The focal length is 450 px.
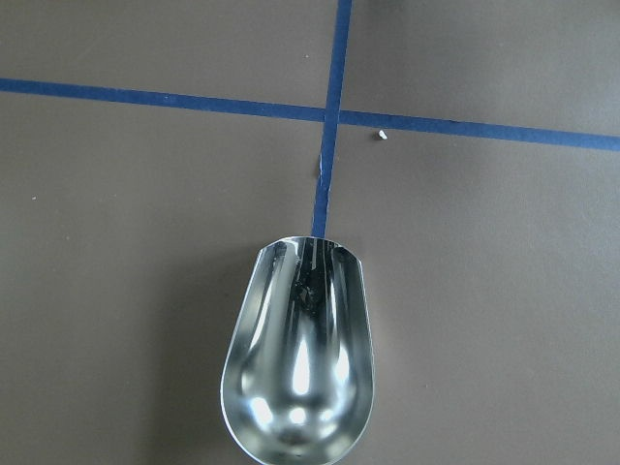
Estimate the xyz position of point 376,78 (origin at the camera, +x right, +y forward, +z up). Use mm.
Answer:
(47, 324, 110)

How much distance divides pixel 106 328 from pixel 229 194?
13.5 centimetres

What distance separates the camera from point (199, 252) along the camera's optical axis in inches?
12.93

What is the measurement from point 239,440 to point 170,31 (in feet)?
0.952

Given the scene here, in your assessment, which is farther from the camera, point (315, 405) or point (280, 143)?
point (280, 143)

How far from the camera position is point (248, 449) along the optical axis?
278 millimetres

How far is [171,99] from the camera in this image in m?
0.332

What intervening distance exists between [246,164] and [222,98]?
5.2 cm

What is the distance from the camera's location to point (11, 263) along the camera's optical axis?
335mm

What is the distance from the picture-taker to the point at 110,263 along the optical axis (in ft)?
1.088

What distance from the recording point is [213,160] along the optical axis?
0.329m

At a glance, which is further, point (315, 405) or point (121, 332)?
point (121, 332)

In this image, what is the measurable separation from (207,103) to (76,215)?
5.08 inches

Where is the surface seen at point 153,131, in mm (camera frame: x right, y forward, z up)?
(-117, 332, 74)

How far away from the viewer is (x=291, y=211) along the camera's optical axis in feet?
1.067

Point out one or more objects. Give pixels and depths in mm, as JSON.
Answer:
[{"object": "empty metal scoop", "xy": [297, 358], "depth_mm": 296}]

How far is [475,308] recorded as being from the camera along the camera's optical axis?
31.7 cm
